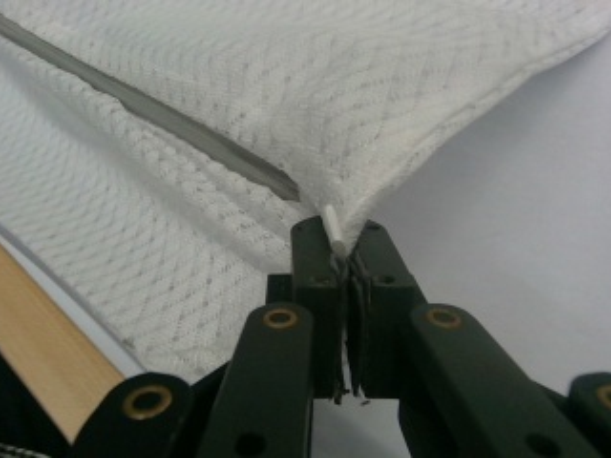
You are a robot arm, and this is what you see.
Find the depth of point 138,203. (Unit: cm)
I'd say 17.3 cm.
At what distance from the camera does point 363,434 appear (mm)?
Maybe 131 mm.
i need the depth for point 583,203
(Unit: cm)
I'd estimate 15.0 cm.
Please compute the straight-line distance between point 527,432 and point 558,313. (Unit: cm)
It's about 10.5 cm.
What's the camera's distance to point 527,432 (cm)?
It's 4.8 cm away.
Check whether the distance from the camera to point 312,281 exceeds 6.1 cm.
yes
